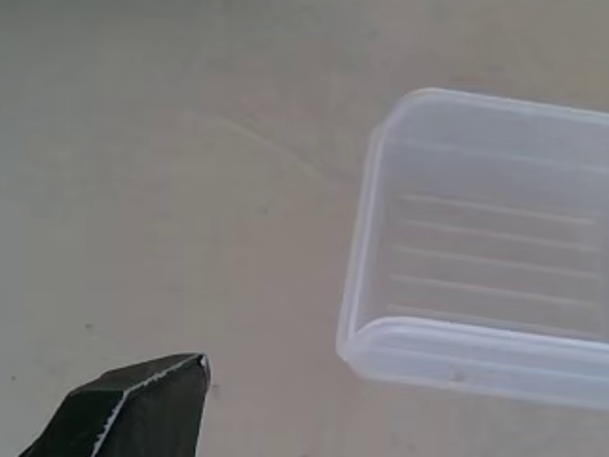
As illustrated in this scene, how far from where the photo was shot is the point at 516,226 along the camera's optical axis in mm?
288

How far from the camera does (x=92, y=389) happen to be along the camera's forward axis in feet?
0.264

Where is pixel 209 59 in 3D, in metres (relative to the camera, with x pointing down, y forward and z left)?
(-0.072, 0.341, 0.040)

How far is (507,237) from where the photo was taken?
0.284 m

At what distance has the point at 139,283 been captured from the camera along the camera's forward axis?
0.890ft

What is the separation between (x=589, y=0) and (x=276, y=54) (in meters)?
0.161

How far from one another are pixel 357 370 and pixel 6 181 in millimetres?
152

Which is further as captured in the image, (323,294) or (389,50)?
(389,50)

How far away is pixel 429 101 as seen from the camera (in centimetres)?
26.6

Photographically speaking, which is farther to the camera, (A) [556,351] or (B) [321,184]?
(B) [321,184]

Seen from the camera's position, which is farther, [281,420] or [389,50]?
[389,50]

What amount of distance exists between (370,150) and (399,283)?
0.172 feet

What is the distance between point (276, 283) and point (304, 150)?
2.55 inches

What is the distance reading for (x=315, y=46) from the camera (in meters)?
0.349

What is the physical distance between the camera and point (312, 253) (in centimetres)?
28.0

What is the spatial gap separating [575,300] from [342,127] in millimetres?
119

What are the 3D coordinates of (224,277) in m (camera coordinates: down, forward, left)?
(0.018, 0.273, 0.028)

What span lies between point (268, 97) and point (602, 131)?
138mm

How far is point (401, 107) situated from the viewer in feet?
0.895

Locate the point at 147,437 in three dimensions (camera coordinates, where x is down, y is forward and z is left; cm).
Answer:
(2.2, 8.1, 1.7)

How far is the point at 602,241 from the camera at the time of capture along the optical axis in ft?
0.929
